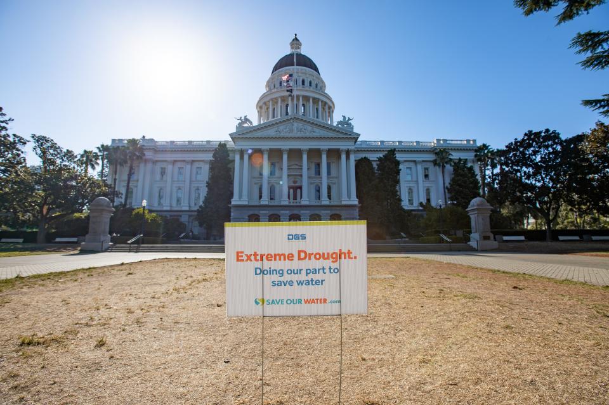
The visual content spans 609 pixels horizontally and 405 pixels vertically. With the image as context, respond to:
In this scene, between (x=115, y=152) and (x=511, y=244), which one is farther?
(x=115, y=152)

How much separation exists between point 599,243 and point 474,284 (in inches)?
1184

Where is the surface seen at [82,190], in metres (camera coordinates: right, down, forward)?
(-28.07, -1.53, 37.31)

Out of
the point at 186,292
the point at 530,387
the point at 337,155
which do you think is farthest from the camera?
the point at 337,155

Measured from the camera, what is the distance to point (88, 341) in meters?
4.17

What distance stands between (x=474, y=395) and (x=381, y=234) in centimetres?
3709

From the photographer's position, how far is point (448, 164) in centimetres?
5634

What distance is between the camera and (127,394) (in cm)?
286

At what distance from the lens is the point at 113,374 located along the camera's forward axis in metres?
3.25

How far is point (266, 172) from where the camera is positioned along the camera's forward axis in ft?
147

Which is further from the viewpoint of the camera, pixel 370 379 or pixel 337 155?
pixel 337 155

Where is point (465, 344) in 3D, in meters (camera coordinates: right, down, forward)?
(2.19, 1.92, 3.99)

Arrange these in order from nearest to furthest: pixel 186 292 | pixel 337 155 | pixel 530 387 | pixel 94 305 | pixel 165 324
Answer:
1. pixel 530 387
2. pixel 165 324
3. pixel 94 305
4. pixel 186 292
5. pixel 337 155

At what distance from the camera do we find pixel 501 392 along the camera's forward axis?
287 centimetres

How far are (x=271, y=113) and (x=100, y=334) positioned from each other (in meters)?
61.6

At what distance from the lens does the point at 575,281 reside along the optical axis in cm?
863

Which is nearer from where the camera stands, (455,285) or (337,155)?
(455,285)

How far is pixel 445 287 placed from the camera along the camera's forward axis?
7.80 metres

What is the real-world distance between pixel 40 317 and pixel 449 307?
296 inches

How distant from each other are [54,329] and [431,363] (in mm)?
5495

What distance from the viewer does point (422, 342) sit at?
4.09 meters

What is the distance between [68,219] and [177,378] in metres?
46.0

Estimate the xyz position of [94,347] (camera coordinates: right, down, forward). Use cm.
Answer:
(-281, 194, 394)
